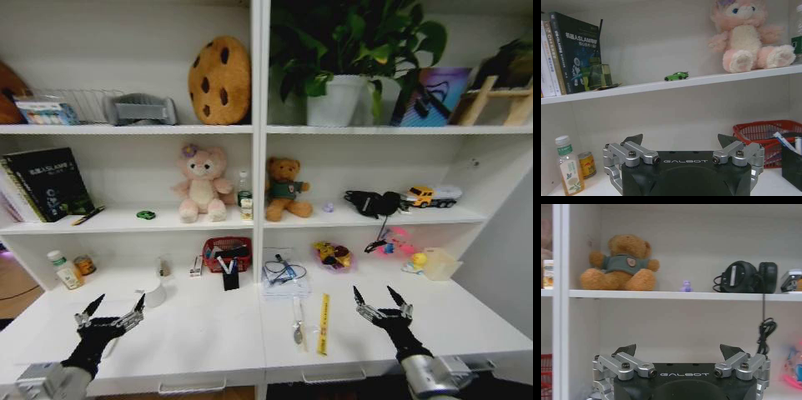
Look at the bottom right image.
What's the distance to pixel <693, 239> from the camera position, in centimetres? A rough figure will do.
71
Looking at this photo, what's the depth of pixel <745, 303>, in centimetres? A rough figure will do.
72
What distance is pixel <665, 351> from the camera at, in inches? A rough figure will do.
27
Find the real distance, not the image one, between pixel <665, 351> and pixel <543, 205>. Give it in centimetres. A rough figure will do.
71
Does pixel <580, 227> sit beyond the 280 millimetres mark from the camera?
Yes.
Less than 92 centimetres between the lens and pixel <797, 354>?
Yes.
